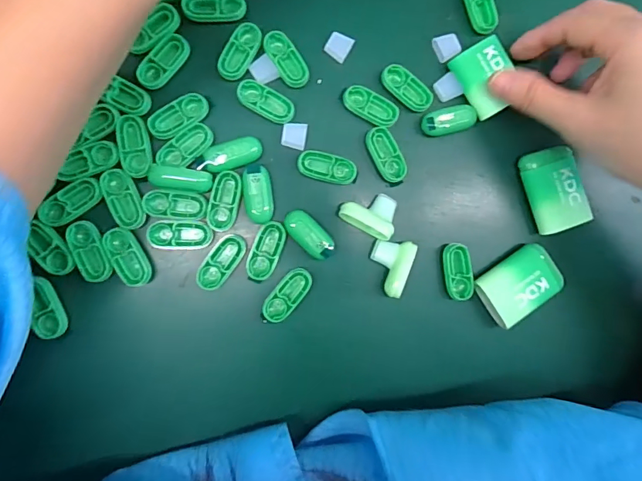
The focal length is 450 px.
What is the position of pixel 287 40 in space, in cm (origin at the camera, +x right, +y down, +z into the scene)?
(-1.9, -11.7, 25.3)

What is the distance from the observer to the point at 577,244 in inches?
11.50

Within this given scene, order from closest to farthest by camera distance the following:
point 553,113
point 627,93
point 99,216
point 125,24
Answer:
point 125,24, point 627,93, point 553,113, point 99,216

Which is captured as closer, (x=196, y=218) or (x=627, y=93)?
(x=627, y=93)

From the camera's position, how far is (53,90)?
0.163 m

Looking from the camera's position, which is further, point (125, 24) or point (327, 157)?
point (327, 157)

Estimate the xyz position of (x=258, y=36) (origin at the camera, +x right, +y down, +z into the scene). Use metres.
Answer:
(-0.035, -0.119, 0.252)

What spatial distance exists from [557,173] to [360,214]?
0.408 feet

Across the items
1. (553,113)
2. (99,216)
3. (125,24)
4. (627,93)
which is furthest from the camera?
(99,216)

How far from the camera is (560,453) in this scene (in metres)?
0.201

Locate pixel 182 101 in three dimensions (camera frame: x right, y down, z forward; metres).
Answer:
(-0.077, -0.079, 0.249)

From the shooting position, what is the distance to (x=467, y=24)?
0.873 ft

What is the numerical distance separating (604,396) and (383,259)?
0.167 metres

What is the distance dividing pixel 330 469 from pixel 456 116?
20.9 centimetres

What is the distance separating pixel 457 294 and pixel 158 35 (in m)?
0.228

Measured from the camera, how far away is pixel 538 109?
23.1cm

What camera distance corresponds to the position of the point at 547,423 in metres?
0.215

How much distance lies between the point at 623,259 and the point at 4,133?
342 millimetres

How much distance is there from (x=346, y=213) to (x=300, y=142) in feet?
0.163

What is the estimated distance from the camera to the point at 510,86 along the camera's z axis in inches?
9.26

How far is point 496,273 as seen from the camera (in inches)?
10.39

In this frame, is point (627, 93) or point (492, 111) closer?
point (627, 93)

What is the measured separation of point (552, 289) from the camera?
0.264 meters
